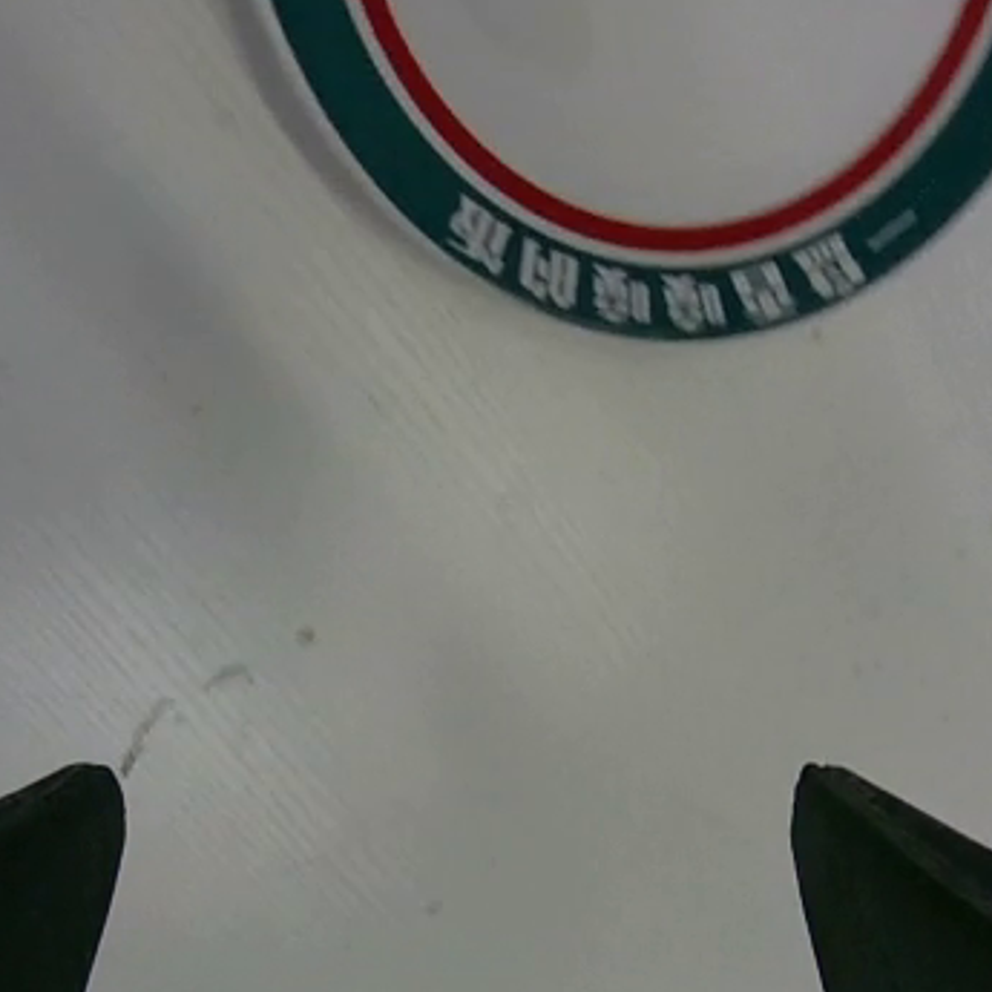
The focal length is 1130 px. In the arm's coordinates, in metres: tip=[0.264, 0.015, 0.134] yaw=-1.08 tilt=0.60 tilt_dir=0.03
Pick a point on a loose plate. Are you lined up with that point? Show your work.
Loose plate: at (677, 110)
Spot straight below the gripper: (308, 550)
Offset right in the image ≈ 0.089 m
Offset up in the image ≈ 0.099 m
Image right, in the arm's axes = (cos(yaw), sin(yaw)) = (cos(-1.08), sin(-1.08)) = (0.471, -0.882)
Image up, in the arm's axes = (-sin(yaw), cos(yaw)) = (0.882, 0.471)
Move = offset right · image right + offset up · image up = 0.089 · (0.471, -0.882) + 0.099 · (0.882, 0.471) = (0.129, -0.032) m
Target = tip + move = (0.264, 0.015) + (0.129, -0.032) = (0.393, -0.017) m
Length of the move = √(0.129² + (-0.032)²) = 0.133 m
Lined up (within 0.02 m)? 0.133 ≥ 0.02, so no
